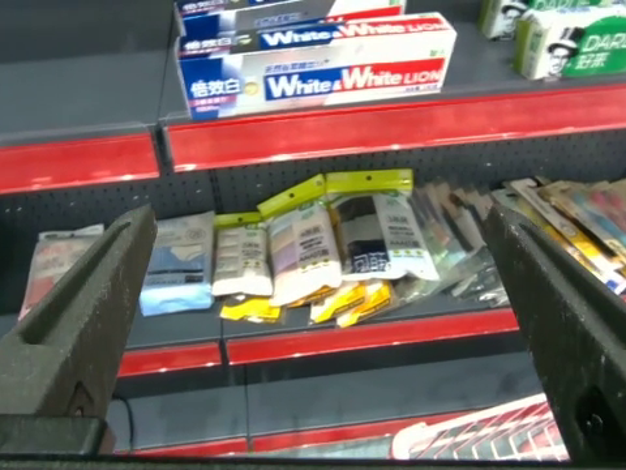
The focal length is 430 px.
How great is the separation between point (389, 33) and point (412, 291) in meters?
0.409

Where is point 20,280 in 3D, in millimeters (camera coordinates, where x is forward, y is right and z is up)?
(734, -530, -82)

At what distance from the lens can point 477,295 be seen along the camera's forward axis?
70.3 centimetres

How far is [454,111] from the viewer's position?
393 millimetres

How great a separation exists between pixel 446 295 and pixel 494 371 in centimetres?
43.4

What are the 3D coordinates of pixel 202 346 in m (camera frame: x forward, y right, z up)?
(0.674, -0.177, -0.180)

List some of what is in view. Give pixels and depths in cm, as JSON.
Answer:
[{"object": "small packets", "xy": [313, 248], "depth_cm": 69.6}]

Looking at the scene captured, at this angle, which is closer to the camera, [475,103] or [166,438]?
[475,103]

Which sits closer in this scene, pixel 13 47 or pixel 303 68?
pixel 303 68

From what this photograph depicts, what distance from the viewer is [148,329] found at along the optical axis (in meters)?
0.681

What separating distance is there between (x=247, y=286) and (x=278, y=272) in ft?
0.188

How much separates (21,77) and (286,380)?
2.628ft

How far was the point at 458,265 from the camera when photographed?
0.705m

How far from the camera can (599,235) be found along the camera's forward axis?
2.531 feet

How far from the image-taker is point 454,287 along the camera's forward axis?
0.707 m

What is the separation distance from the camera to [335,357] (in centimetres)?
102.6

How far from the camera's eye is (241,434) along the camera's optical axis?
36.46 inches
